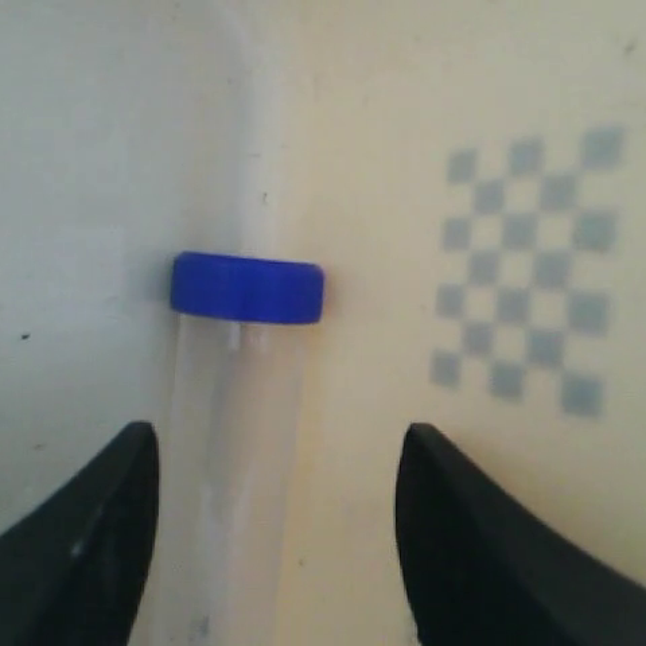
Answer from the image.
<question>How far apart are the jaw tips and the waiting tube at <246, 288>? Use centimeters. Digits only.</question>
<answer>3.5</answer>
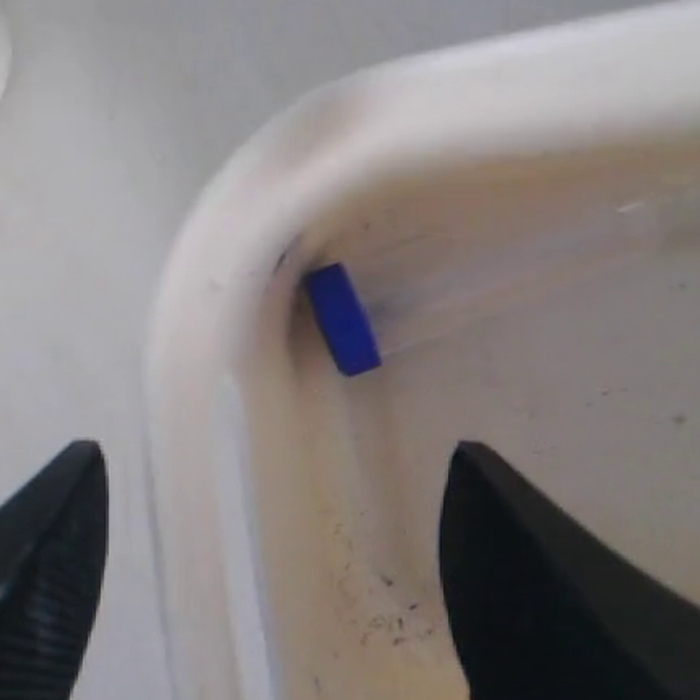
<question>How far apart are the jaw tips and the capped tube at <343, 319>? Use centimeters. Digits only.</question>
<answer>12.7</answer>
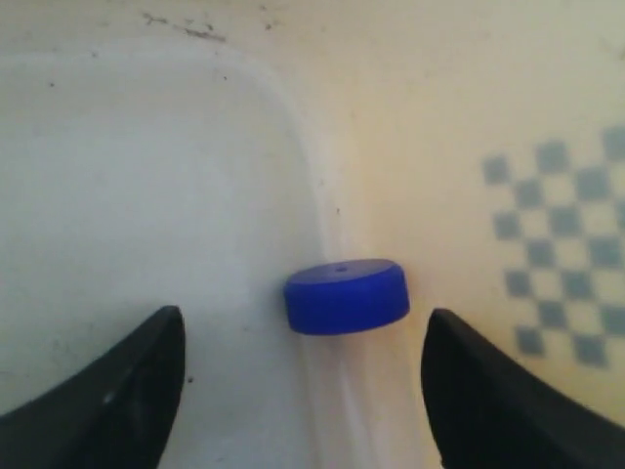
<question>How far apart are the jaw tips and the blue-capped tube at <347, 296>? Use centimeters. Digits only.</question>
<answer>1.6</answer>
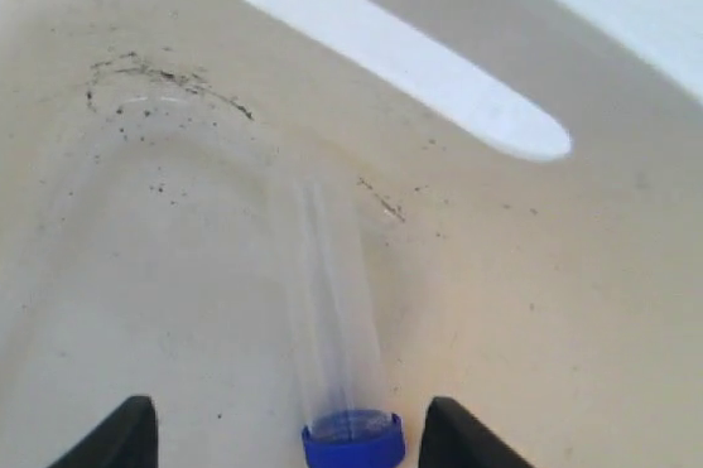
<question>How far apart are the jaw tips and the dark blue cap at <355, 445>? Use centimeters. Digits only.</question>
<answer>8.7</answer>
